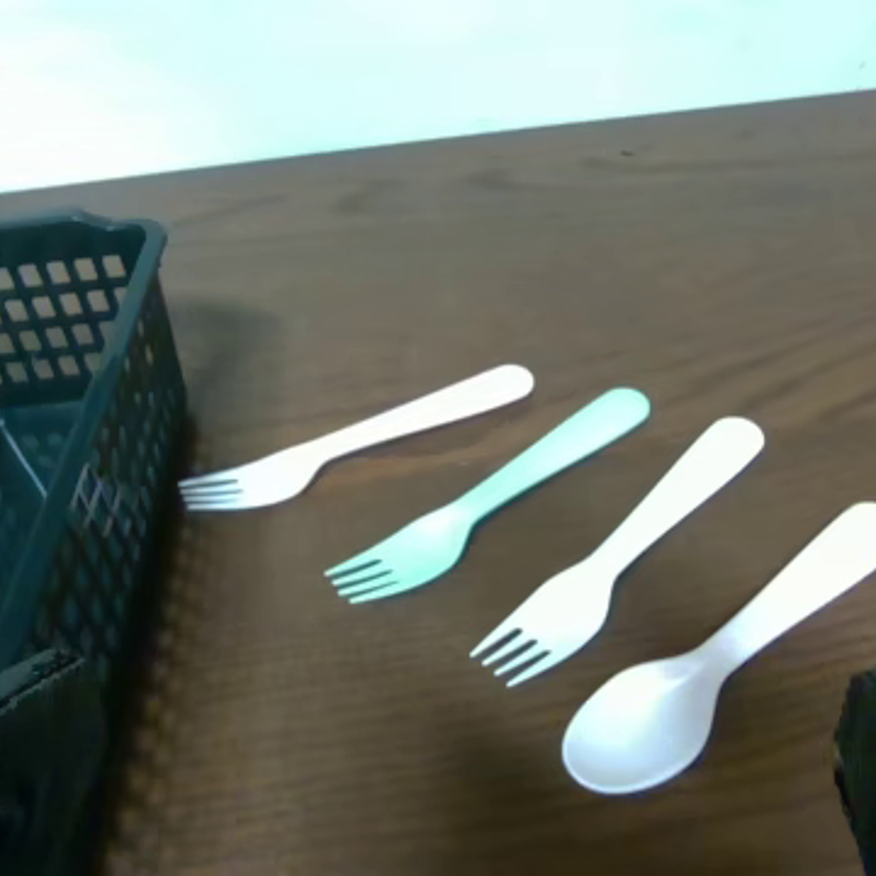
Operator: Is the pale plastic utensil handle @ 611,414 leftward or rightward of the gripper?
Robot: right
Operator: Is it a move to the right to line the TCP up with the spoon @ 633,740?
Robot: yep
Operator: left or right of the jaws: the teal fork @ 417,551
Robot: left
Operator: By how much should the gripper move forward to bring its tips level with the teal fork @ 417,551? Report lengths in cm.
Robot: 18 cm
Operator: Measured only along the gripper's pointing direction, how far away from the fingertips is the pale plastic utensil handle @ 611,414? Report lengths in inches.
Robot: 10 in
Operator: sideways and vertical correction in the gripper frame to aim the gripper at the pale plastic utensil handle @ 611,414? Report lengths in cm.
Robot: 6 cm right and 6 cm down
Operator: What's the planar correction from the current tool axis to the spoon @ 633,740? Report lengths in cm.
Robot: 5 cm right and 11 cm down
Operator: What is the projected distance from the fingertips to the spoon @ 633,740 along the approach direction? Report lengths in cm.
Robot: 10 cm
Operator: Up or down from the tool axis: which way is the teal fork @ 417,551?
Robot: down
